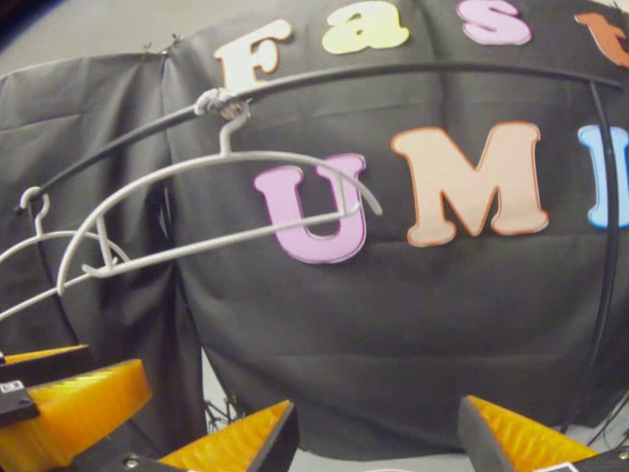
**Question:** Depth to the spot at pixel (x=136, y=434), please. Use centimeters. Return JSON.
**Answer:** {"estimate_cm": 69.7}

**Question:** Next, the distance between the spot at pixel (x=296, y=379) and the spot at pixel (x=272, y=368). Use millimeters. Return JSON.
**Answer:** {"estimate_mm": 85}

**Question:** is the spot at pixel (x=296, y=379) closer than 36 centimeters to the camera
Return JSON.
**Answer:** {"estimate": false}

